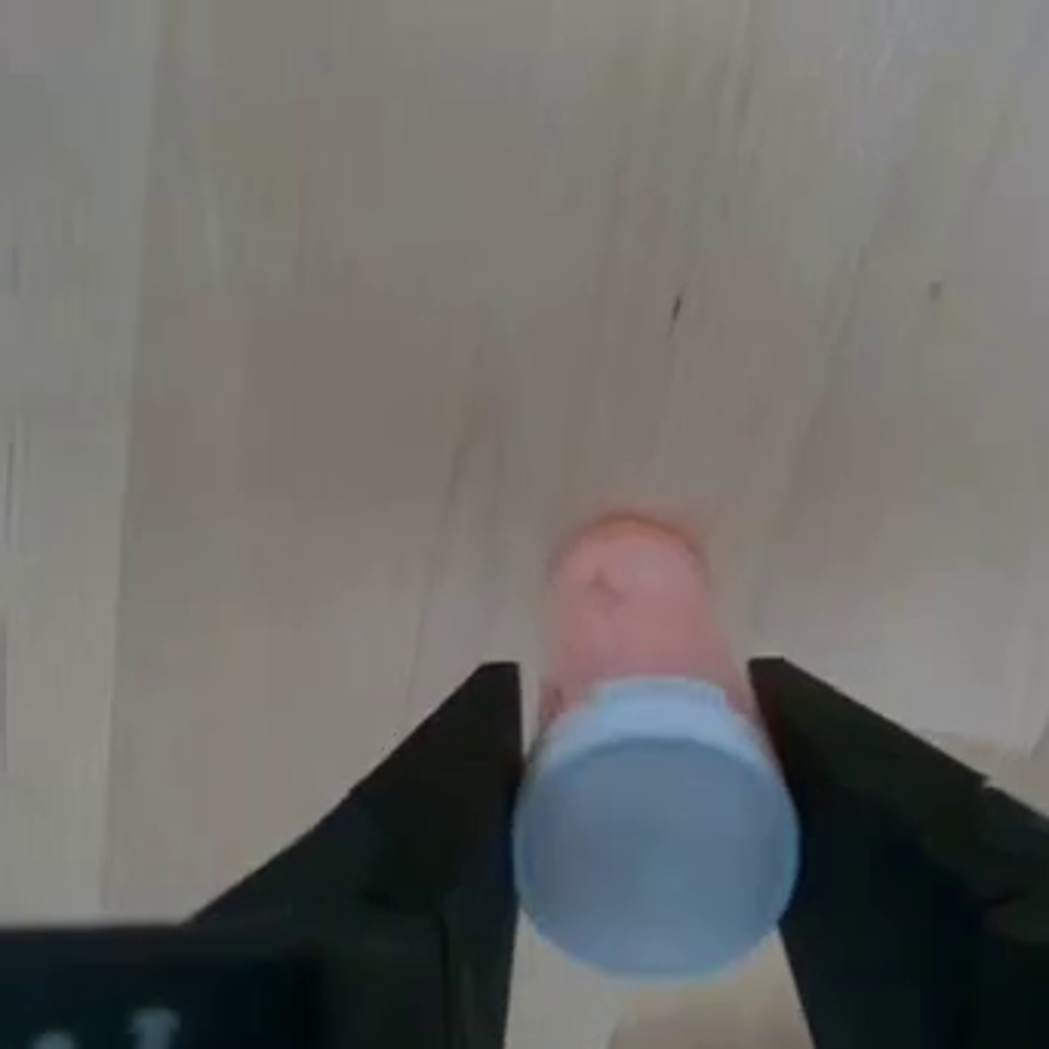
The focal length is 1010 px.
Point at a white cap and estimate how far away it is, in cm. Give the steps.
Position in the image: (656, 819)
Endpoints: (656, 678), (656, 976)
Size in the image = 976 - 678 = 298 px
Real size ≈ 2.6 cm
Depth = focal length · real size / size in the image = 1010 · 2.6 / 298 = 8.8 cm
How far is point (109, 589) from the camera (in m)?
0.154
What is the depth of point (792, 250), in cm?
12.8
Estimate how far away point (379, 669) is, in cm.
15.4
